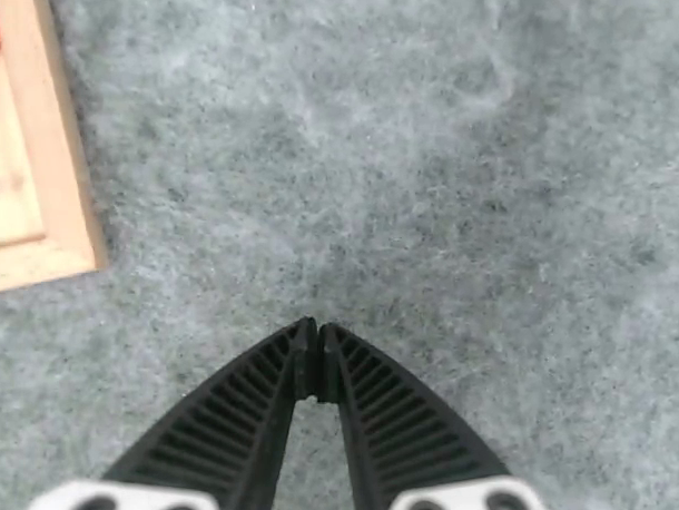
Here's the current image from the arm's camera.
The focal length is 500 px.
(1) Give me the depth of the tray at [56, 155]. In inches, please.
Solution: Approx. 5.0in
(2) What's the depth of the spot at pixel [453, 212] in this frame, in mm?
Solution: Approx. 140mm
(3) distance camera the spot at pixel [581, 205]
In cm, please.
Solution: Approx. 14.3cm
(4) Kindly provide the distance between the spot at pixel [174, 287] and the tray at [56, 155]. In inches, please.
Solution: Approx. 1.7in
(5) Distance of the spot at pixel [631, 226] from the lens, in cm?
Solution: Approx. 14.4cm
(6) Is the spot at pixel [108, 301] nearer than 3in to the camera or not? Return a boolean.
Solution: False
